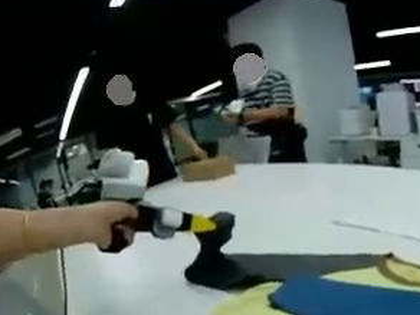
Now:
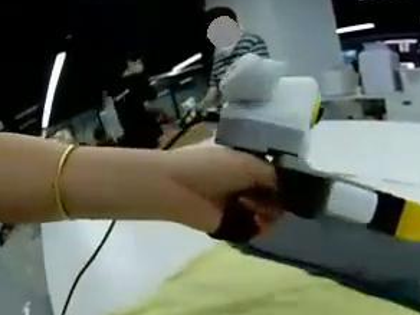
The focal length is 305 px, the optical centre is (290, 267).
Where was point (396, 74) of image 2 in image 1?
[411, 115]
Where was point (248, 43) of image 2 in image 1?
[271, 79]
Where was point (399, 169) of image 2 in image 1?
[414, 223]
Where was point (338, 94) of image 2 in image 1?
[354, 133]
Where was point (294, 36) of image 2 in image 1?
[313, 72]
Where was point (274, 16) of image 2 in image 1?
[294, 51]
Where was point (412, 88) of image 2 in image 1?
out of view
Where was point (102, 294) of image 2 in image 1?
out of view
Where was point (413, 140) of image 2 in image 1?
out of view
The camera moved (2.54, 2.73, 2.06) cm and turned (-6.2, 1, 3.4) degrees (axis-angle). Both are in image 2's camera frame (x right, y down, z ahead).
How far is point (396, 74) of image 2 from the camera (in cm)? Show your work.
In image 1: (411, 115)
Lens distortion: too large to triangulate
Estimated depth ≈ 199.2 cm
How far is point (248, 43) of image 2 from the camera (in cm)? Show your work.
In image 1: (271, 79)
Lens distortion: too large to triangulate
Estimated depth ≈ 139.5 cm
